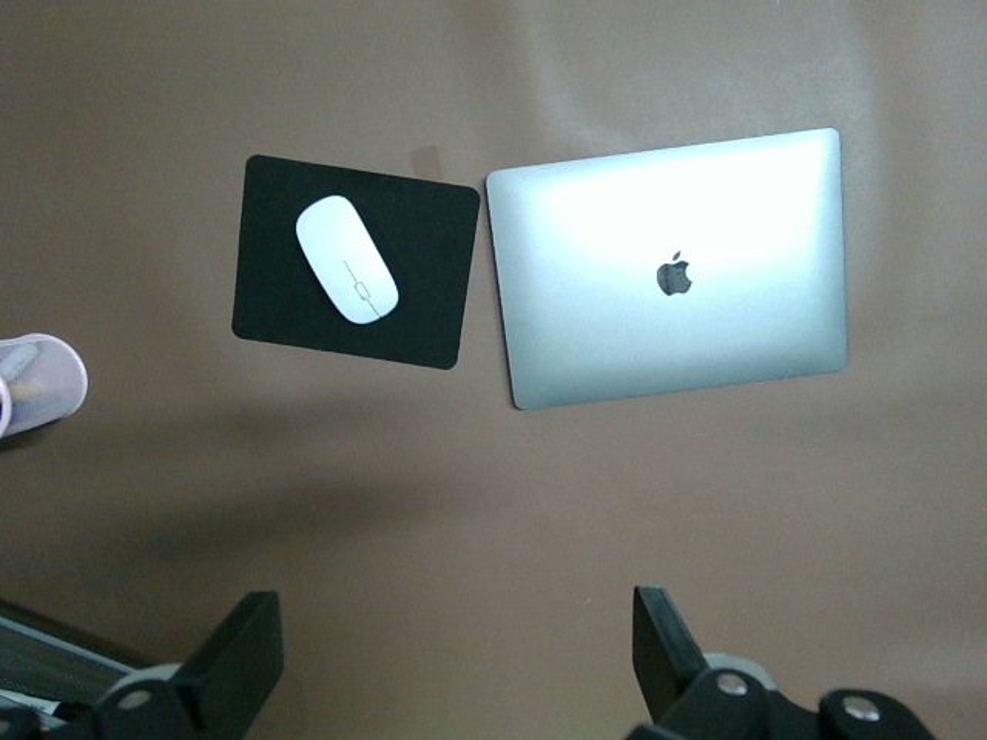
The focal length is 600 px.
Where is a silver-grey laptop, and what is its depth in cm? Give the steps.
Pixel: (680, 269)
Endpoints: (501, 291), (842, 248)
Span in the image = sqrt((842 - 501)^2 + (291 - 248)^2) = 344 px
True span: about 30.2 cm
Depth = focal length * true span / span in the image = 600 * 30.2 / 344 = 52.7 cm
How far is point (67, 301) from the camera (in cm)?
54.0
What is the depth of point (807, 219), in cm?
51.6
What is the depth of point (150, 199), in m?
0.524
